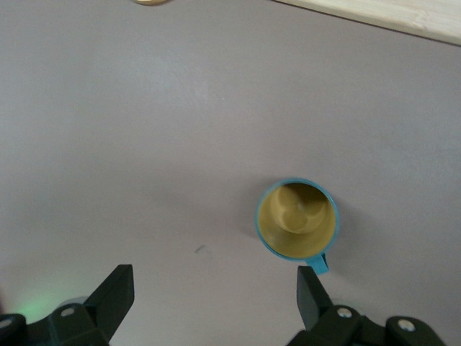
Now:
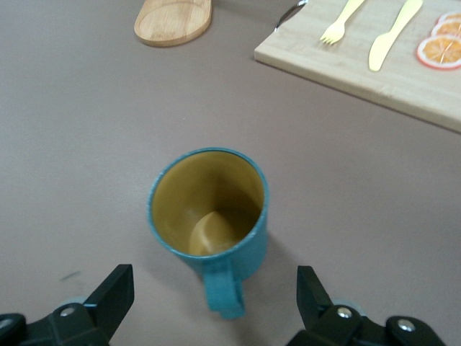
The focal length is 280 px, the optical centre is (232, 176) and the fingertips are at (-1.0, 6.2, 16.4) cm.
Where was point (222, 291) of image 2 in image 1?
[319, 268]
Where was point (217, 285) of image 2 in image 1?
[315, 266]
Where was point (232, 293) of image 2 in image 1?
[323, 266]
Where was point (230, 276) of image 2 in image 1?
[322, 260]
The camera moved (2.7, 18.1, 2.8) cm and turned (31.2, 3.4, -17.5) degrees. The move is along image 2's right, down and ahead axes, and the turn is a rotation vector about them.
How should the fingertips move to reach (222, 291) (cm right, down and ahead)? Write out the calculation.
In image 1: (319, 268)
Lens distortion: small
Without the rotation = (319, 268) rotated by (-31.2, -3.4, 17.5) degrees = (262, 532)
Disparity in y = 532 - 291 = 241 px
Pixels from centre = 532 - 176 = 356 px
Depth = (focal length * move down - pixels from centre * move ahead) / disparity = (280 * 18.1 - 356 * 2.8) / 241 = (5068 - 996.8) / 241 = 4071.2 / 241 = 16.9 cm
Right of the camera = (x - centre x) * depth / focal length = (222 - 232) * 16.9 / 280 = -0.6 cm
Down from the camera = (y - centre y) * depth / focal length = (291 - 176) * 16.9 / 280 = 6.9 cm
From the fingertips = (right, down, depth) - fingertips = (-0.6, 6.9, 16.9) - (-1.0, 6.2, 16.4) = (0.4, 0.7, 0.5) cm
Is that point where the fingertips would close? yes
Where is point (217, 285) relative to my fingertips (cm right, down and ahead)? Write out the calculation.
In image 1: (315, 266)
Lens distortion: small
Without the rotation = (315, 266) rotated by (-31.2, -3.4, 17.5) degrees = (257, 526)
Disparity in y = 526 - 285 = 241 px
Pixels from centre = 526 - 176 = 350 px
Depth = (focal length * move down - pixels from centre * move ahead) / disparity = (280 * 18.1 - 350 * 2.8) / 241 = (5068 - 980) / 241 = 4088 / 241 = 17.0 cm
Right of the camera = (x - centre x) * depth / focal length = (217 - 232) * 17.0 / 280 = -0.9 cm
Down from the camera = (y - centre y) * depth / focal length = (285 - 176) * 17.0 / 280 = 6.6 cm
From the fingertips = (right, down, depth) - fingertips = (-0.9, 6.6, 17.0) - (-1.0, 6.2, 16.4) = (0.1, 0.4, 0.6) cm
Is that point where the fingertips would close? maybe
